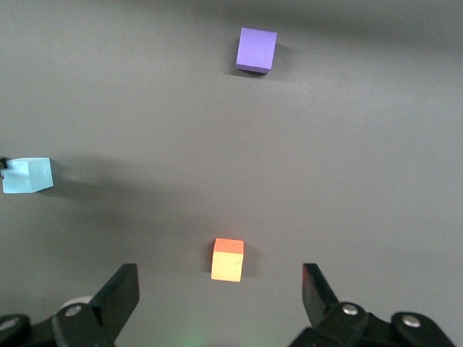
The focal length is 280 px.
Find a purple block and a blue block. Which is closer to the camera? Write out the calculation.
Purple block: at (257, 50), depth ≈ 47.6 cm
Blue block: at (27, 176), depth ≈ 53.4 cm
Comparison: 47.6 < 53.4
Closer to the camera: purple block
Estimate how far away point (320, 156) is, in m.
0.57
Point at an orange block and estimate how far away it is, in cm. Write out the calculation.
Pixel: (228, 259)
Opposite edges: (225, 280), (230, 238)
Size in pixels = sqrt((230 - 225)^2 + (280 - 238)^2) = 42 px
Actual size ≈ 8.5 cm
Distance = focal length * actual size / size in pixels = 280 * 8.5 / 42 = 56.7 cm
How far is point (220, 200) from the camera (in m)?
0.59
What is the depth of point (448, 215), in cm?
58.7
